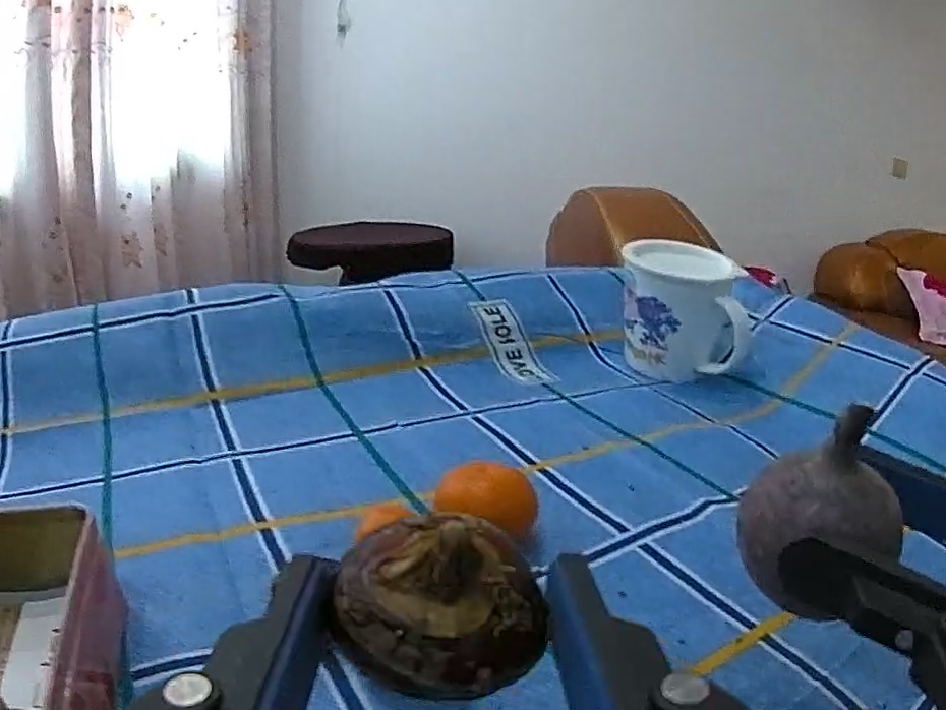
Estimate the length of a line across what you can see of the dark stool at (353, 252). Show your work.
True span ≈ 58.2 cm
Edges: (289, 260), (453, 240)
Span in the image = √((453 - 289)² + (260 - 240)²) = 165 px
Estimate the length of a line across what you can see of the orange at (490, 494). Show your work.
True span ≈ 4.5 cm
Edges: (443, 477), (537, 511)
Span in the image = √((537 - 443)² + (511 - 477)²) = 100 px
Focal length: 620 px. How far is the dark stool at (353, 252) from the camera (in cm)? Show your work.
Depth = focal length × true span / span in the image = 620 × 58.2 / 165 = 218.7 cm
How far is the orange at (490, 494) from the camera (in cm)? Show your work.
Depth = focal length × true span / span in the image = 620 × 4.5 / 100 = 27.9 cm
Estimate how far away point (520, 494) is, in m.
0.274
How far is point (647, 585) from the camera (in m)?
0.252
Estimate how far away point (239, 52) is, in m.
1.980
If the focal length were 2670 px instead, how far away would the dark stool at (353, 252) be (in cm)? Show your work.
Depth = focal length × true span / span in the image = 2670 × 58.2 / 165 = 941.8 cm
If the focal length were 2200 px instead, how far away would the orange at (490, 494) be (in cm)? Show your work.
Depth = focal length × true span / span in the image = 2200 × 4.5 / 100 = 99.0 cm
